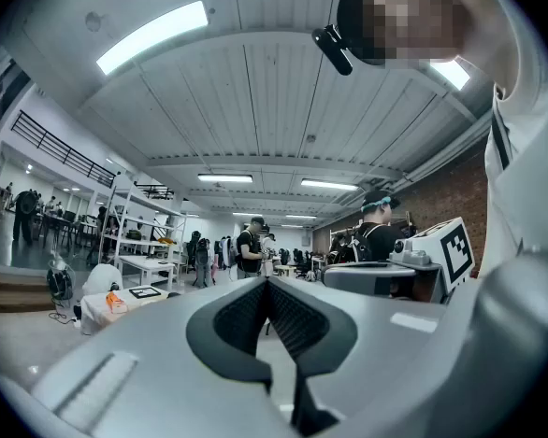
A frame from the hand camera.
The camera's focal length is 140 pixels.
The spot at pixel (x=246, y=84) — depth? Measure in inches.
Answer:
Along the camera's viewing axis, the spot at pixel (x=246, y=84) is 44 inches out.
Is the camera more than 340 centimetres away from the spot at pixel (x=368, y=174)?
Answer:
no
